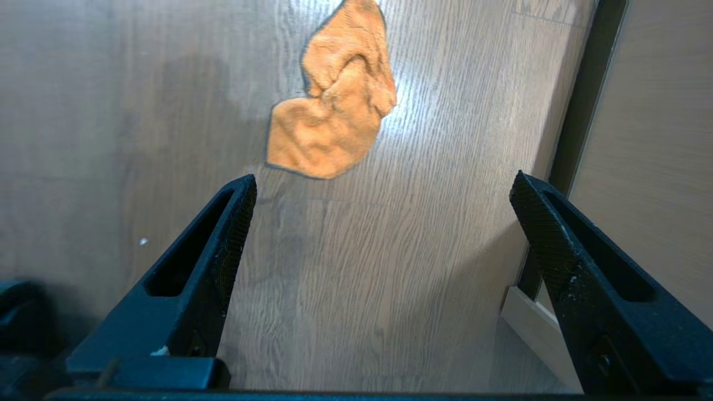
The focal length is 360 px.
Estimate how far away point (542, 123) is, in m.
0.562
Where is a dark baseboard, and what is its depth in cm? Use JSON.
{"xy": [579, 111], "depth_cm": 52.5}
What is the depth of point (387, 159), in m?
0.533
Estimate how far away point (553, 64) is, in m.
0.543
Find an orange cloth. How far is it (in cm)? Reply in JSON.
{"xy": [334, 111], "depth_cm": 48.1}
